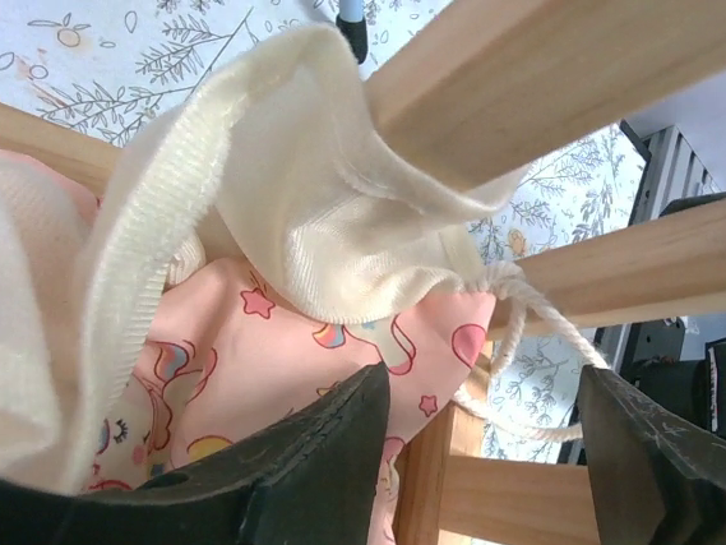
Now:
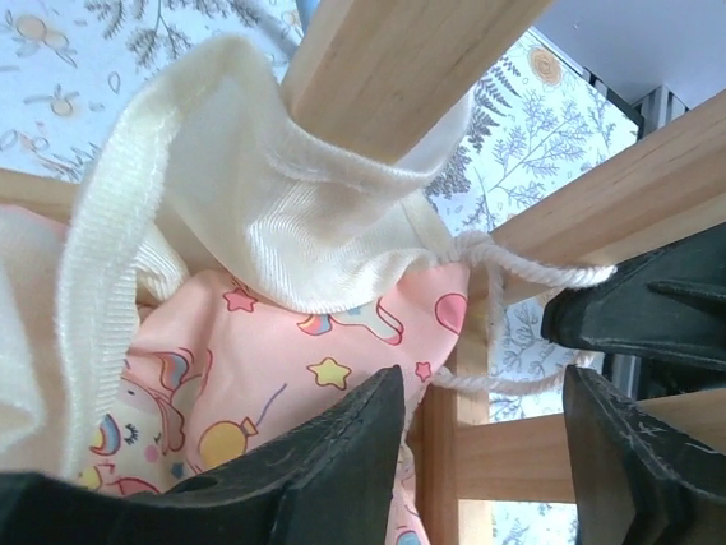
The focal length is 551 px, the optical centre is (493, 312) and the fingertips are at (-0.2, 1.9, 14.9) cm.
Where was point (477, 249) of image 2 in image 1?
[509, 284]
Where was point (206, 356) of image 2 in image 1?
[210, 355]
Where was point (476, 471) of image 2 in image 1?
[464, 504]
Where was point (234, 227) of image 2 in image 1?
[272, 225]
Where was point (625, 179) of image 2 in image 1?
[681, 241]
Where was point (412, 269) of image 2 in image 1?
[437, 291]
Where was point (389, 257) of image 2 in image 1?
[415, 273]
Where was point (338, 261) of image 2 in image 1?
[363, 269]
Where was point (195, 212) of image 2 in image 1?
[232, 200]
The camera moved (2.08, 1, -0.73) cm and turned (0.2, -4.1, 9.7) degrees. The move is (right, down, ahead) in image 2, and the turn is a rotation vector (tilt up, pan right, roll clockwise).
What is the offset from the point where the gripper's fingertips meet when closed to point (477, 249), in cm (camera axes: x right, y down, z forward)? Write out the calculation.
In image 1: (509, 284)
Lens distortion: small
Without the rotation = (509, 284) rotated by (-0.2, 4.1, -9.7) degrees = (544, 280)
Disparity in x = 544 - 477 = 67 px
Pixels from centre = 544 - 493 = 51 px
Depth = (focal length * move right - pixels from centre * move ahead) / disparity = (551 * 2.08 - 51 * (-0.73)) / 67 = (1146.08 - (-37.23)) / 67 = 1183.31 / 67 = 17.7 cm
Right of the camera = (x - centre x) * depth / focal length = (477 - 493) * 17.7 / 551 = -0.5 cm
Down from the camera = (y - centre y) * depth / focal length = (249 - 312) * 17.7 / 551 = -2.0 cm
Offset = (right, down, depth) - fingertips = (-0.5, -2.0, 17.7) - (-0.2, 1.9, 14.9) = (-0.3, -3.9, 2.8) cm
If I closed now, would that point be between the fingertips? no
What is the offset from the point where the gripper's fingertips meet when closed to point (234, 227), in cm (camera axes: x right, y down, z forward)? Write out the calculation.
In image 1: (272, 225)
Lens distortion: small
Without the rotation = (272, 225) rotated by (-0.2, 4.1, -9.7) degrees = (306, 263)
Disparity in x = 306 - 234 = 72 px
Pixels from centre = 306 - 493 = -187 px
Depth = (focal length * move right - pixels from centre * move ahead) / disparity = (551 * 2.08 - (-187) * (-0.73)) / 72 = (1146.08 - 136.51) / 72 = 1009.57 / 72 = 14.0 cm
Right of the camera = (x - centre x) * depth / focal length = (234 - 493) * 14.0 / 551 = -6.6 cm
Down from the camera = (y - centre y) * depth / focal length = (227 - 312) * 14.0 / 551 = -2.2 cm
Offset = (right, down, depth) - fingertips = (-6.6, -2.2, 14.0) - (-0.2, 1.9, 14.9) = (-6.4, -4.1, -0.9) cm
If I closed now, would that point be between the fingertips? no
